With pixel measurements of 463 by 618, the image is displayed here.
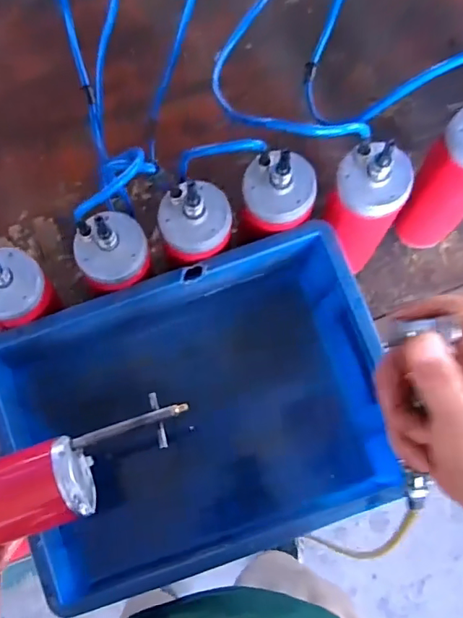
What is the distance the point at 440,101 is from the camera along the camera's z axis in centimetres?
81.9

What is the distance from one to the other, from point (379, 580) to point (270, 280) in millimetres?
1029

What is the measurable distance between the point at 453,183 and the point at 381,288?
14.2 centimetres

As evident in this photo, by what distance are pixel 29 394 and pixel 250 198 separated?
0.33m

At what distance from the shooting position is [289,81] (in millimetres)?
812

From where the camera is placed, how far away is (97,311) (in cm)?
53.3

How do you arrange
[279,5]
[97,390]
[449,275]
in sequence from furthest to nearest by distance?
[279,5] > [449,275] > [97,390]

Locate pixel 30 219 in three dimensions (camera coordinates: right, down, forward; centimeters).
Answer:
(-27.9, -11.6, 71.2)

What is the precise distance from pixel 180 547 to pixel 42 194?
0.52 metres

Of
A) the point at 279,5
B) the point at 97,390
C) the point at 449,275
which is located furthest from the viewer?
the point at 279,5

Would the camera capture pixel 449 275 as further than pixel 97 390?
Yes

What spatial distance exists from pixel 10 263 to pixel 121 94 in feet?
1.29

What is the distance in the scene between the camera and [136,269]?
0.53 metres

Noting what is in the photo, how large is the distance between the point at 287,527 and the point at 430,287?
387 millimetres

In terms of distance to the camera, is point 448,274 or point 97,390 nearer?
point 97,390

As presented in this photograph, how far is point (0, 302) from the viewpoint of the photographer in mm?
499

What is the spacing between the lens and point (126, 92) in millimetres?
801

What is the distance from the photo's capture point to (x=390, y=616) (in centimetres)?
123.0

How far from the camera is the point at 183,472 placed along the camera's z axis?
63.5cm

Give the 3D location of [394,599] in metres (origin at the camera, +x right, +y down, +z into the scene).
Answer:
(0.426, 0.762, 1.240)

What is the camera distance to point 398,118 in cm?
77.4

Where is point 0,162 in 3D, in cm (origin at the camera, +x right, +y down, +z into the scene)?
(-32.7, -19.5, 73.6)
